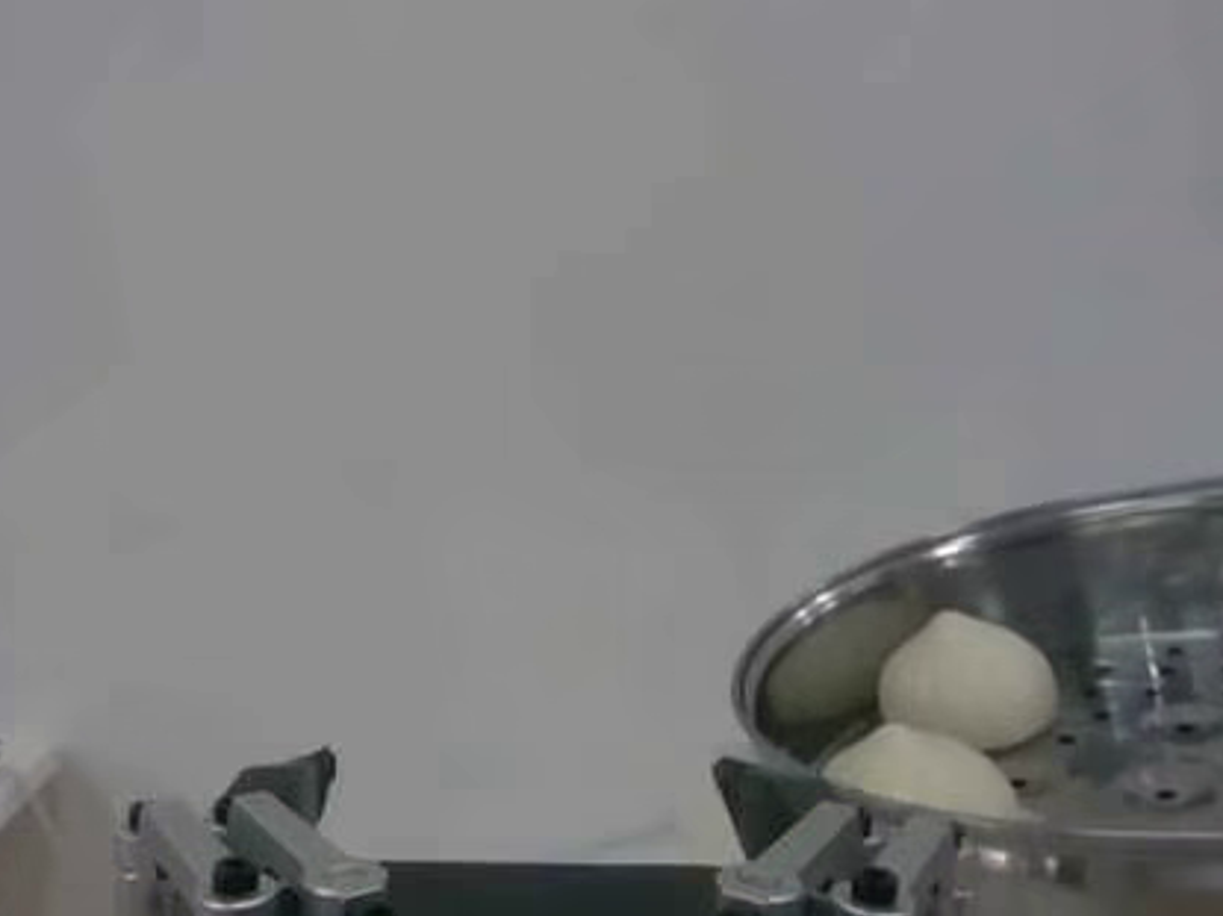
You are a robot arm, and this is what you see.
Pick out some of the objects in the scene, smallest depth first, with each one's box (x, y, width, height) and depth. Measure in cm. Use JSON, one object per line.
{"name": "white steamed bun", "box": [822, 725, 201, 94], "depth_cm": 36.2}
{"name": "white steamed bun", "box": [878, 610, 180, 141], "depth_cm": 44.1}

